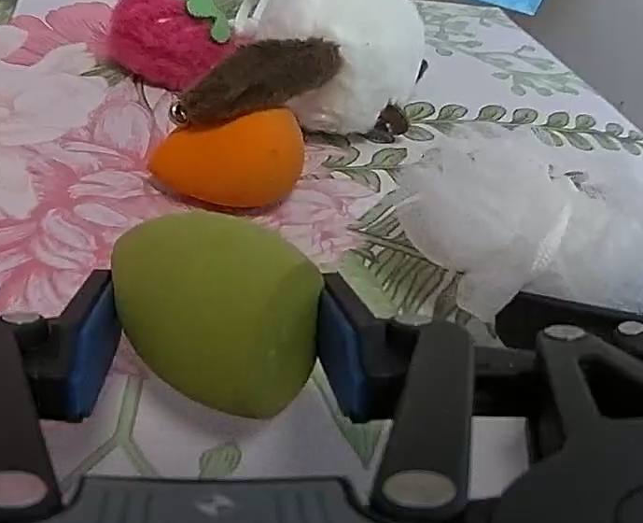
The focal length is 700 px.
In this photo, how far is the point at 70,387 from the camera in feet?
0.34

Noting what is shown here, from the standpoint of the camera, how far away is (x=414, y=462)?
71mm

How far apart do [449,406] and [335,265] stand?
0.15 meters

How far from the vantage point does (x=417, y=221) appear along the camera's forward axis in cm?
19.8

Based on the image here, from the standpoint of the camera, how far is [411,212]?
0.20m

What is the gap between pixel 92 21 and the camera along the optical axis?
1.077ft

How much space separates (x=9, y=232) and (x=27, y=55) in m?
0.12

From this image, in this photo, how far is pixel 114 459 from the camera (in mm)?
166

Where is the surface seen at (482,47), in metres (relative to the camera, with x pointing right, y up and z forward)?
(0.099, 0.124, 0.397)

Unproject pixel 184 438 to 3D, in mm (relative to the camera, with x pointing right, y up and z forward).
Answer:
(-34, -47, 176)

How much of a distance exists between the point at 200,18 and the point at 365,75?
0.08 metres

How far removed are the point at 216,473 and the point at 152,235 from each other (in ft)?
0.23

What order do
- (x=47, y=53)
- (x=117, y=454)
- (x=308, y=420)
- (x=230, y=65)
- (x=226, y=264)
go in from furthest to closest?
1. (x=47, y=53)
2. (x=230, y=65)
3. (x=308, y=420)
4. (x=117, y=454)
5. (x=226, y=264)

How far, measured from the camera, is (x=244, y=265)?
13.2 cm

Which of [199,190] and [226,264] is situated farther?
[199,190]

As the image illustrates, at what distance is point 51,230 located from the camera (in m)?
0.22

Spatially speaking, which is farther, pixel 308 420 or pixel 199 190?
pixel 199 190

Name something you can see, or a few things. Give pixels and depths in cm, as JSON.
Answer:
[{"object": "orange sponge", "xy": [230, 157], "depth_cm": 22.6}, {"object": "green egg-shaped sponge", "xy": [215, 311], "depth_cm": 12.9}, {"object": "pink strawberry plush", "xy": [157, 35], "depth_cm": 27.6}]
